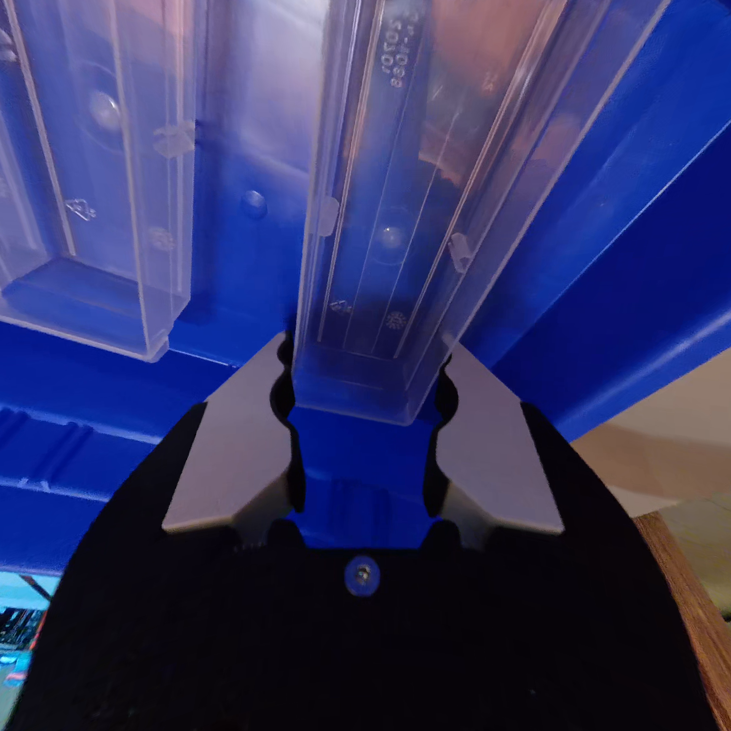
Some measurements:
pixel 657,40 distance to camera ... 8.1 cm.
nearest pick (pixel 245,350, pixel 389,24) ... Pixel 389,24.
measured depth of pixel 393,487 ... 16.6 cm.
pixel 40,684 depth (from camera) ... 4.2 cm.
